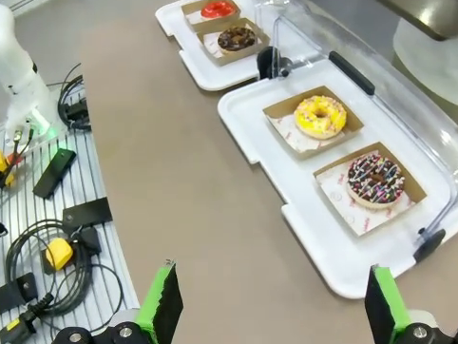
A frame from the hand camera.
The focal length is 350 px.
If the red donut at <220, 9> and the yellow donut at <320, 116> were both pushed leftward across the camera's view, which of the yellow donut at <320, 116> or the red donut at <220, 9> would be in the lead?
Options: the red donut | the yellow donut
the red donut
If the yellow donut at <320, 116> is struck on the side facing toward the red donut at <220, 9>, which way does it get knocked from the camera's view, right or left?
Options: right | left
right
